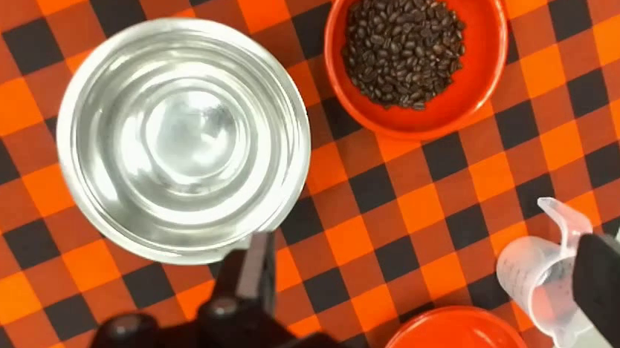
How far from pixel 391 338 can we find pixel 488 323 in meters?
0.106

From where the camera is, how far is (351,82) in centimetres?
50.5

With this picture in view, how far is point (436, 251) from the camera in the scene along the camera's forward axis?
0.563m

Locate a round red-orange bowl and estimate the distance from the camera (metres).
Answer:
(481,63), 0.501 metres

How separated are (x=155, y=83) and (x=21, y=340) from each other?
0.288 metres

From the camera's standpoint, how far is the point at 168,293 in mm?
536

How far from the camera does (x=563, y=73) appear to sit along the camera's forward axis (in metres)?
0.546

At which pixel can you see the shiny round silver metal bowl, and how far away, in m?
(190,138), 0.494 m

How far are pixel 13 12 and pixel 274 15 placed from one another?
0.729ft

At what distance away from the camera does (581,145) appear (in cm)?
56.3

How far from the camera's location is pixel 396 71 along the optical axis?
49.6cm

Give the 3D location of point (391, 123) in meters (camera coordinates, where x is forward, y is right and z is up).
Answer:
(0.508, 0.076, 0.047)

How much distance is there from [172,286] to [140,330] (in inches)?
17.75

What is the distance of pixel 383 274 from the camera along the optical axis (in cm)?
56.0

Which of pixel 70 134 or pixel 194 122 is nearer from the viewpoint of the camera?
pixel 70 134

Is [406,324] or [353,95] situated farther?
[406,324]

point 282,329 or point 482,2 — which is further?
point 482,2

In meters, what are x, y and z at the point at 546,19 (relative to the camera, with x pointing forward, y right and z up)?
(0.533, 0.230, 0.151)

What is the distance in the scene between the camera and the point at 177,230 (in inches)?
18.53
